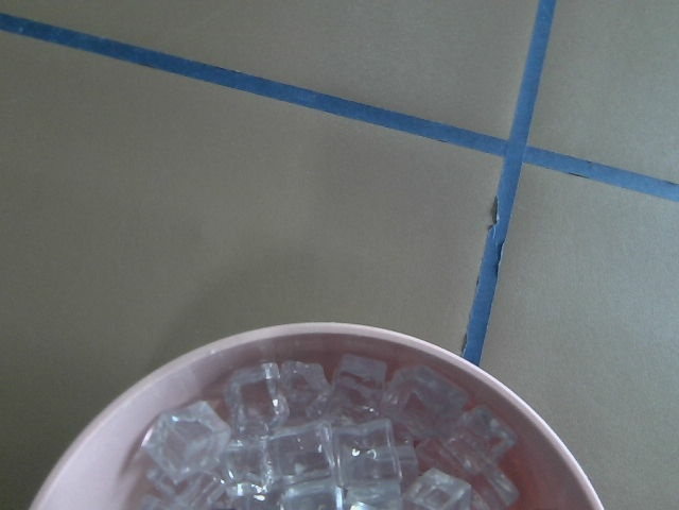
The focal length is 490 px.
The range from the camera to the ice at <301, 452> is 19.9 cm.
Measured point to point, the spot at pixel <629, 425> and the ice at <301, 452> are 17.9 cm apart.
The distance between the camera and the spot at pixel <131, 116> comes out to 27.3 cm.
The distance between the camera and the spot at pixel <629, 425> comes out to 25.9 cm.
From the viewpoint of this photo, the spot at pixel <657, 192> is 27.5 cm away.
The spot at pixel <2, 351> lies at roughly 25.6 cm from the camera.
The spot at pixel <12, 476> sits 24.8 cm from the camera.
